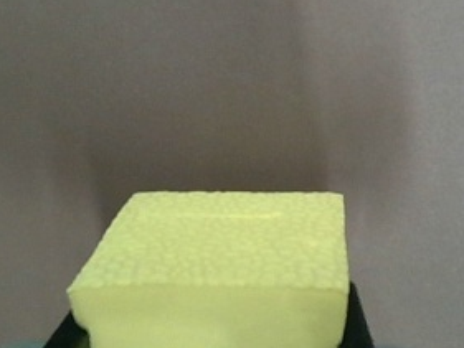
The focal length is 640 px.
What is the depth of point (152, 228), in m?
0.148
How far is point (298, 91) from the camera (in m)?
0.190
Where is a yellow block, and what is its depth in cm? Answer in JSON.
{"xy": [208, 296], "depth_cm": 12.2}
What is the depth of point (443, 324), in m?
0.189
